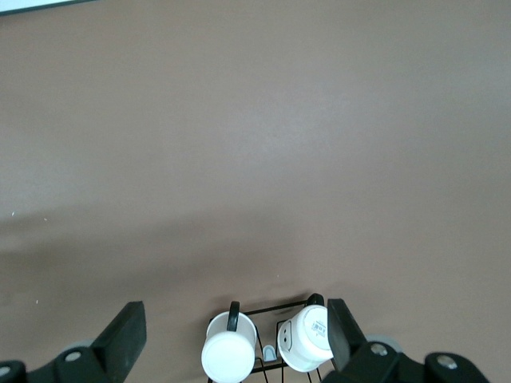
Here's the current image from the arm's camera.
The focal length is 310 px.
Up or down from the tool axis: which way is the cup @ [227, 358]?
down
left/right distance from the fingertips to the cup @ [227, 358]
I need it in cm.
3.5 cm left
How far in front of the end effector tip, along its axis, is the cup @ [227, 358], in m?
about 0.314 m
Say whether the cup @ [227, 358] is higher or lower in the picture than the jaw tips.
lower
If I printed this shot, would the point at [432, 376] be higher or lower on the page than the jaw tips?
lower
